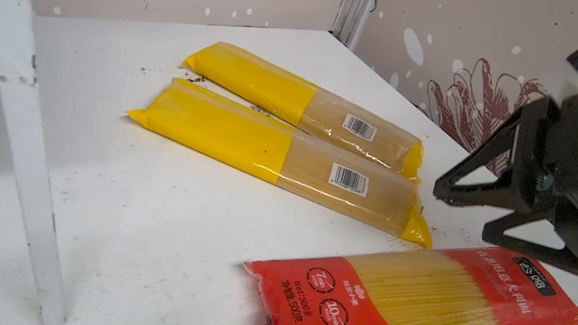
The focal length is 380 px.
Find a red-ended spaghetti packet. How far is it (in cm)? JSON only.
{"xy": [361, 313], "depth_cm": 26.8}
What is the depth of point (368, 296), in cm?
28.0
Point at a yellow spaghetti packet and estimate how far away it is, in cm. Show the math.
Location: (327, 116)
Endpoints: (197, 52), (421, 163)
Span in the image = sqrt((421 - 197)^2 + (163 - 52)^2) = 250 px
True span: about 28.8 cm
Depth = focal length * true span / span in the image = 380 * 28.8 / 250 = 43.8 cm
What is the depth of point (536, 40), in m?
0.512
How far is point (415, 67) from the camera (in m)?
0.665
